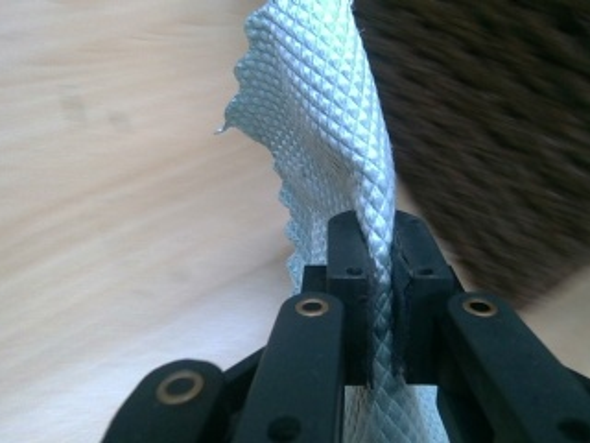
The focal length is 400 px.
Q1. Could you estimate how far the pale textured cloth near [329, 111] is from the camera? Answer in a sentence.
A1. From the viewpoint of this photo, the pale textured cloth near [329, 111] is 9.6 cm away.

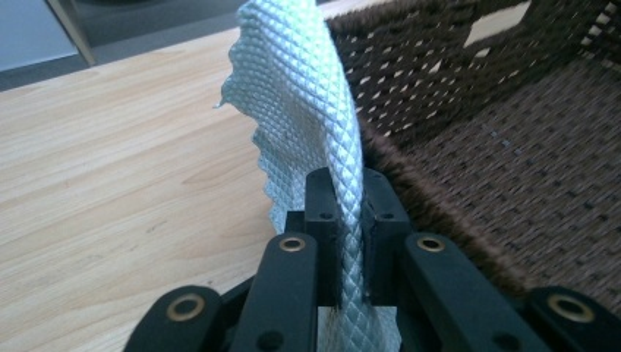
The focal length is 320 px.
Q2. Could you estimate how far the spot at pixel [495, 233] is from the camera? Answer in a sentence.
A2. From the viewpoint of this photo, the spot at pixel [495, 233] is 21.8 cm away.

